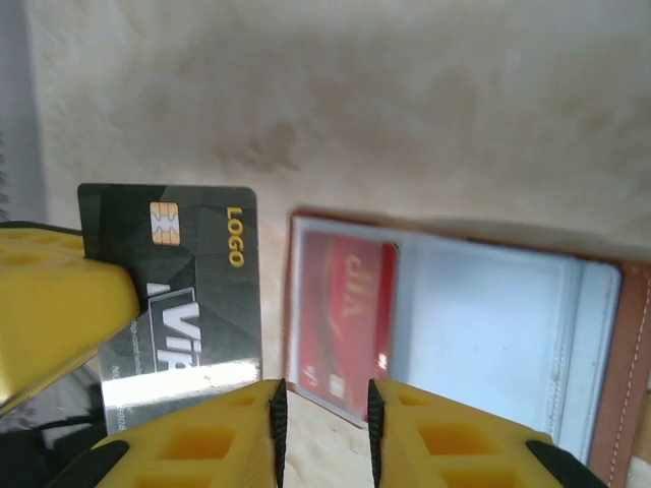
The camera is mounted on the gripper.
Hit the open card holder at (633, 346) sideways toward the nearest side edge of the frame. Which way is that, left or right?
right

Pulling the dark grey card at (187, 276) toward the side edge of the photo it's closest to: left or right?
left

